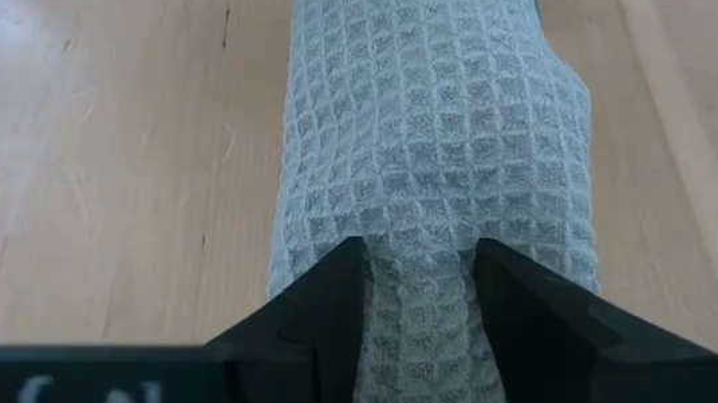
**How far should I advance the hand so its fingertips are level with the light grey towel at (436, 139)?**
0.9 centimeters in the pointing direction.

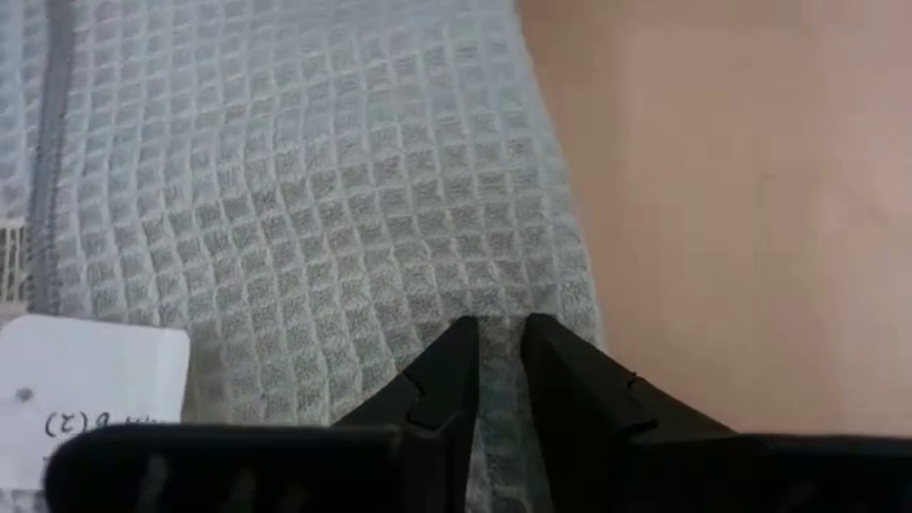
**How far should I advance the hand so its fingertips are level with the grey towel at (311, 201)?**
0.7 centimeters in the pointing direction.

